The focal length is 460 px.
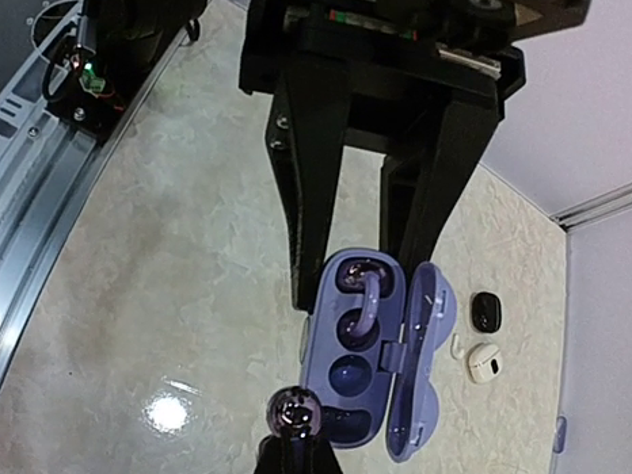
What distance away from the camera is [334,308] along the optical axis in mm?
136

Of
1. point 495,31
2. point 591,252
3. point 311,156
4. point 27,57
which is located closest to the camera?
point 495,31

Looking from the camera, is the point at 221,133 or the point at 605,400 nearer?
the point at 221,133

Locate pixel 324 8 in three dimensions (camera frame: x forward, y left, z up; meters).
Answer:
(0.136, -0.003, 0.073)

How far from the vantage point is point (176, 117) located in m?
0.440

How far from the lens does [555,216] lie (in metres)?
0.821

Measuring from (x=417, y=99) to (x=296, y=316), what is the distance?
32.5cm

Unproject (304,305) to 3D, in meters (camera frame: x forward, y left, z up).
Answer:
(0.146, 0.004, -0.022)

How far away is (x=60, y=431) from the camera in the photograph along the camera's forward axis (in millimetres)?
308

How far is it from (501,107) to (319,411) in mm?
127

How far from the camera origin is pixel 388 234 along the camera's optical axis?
17.3 cm

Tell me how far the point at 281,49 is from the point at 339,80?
0.030 m

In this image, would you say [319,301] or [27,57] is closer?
[319,301]

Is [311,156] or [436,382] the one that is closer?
[311,156]

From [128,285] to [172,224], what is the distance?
0.234 feet

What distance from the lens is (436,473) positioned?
47.8 centimetres

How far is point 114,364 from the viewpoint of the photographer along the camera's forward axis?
347 mm

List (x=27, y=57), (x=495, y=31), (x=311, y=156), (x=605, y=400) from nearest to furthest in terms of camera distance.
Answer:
(x=495, y=31) < (x=311, y=156) < (x=27, y=57) < (x=605, y=400)

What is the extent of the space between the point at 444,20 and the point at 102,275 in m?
0.349

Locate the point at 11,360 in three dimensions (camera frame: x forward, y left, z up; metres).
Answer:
(0.303, 0.239, -0.101)

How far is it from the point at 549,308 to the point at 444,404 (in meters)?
0.292

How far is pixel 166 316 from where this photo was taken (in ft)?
1.255

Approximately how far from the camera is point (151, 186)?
40.8 centimetres
